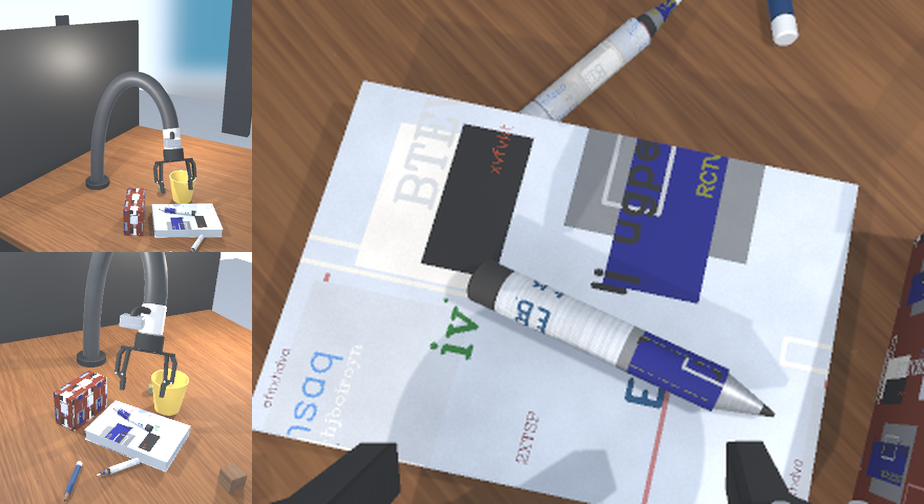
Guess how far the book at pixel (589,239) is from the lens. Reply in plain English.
Its depth is about 224 millimeters.

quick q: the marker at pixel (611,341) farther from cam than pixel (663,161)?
No

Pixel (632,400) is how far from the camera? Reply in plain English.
Close to 207 millimeters.

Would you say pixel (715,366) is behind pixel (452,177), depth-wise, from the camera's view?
No

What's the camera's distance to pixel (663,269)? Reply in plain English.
I'd say 217 millimeters.

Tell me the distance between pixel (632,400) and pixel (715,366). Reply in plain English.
32 millimeters

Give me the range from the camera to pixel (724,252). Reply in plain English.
Roughly 216 millimeters.

